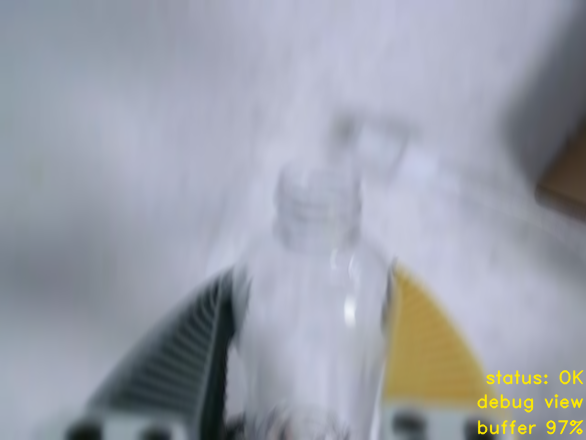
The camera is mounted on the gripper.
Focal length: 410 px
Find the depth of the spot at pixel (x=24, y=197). 21.7 centimeters
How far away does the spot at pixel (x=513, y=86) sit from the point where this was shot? 20.4 centimeters
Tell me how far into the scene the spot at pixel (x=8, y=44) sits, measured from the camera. 19.6 centimeters
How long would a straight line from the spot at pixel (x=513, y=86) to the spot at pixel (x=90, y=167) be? 21.6 centimeters
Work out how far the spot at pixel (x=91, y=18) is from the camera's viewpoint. 19.4 centimeters
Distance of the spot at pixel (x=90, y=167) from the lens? 21.3 centimeters
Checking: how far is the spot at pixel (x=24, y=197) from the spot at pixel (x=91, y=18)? 9.7 centimeters
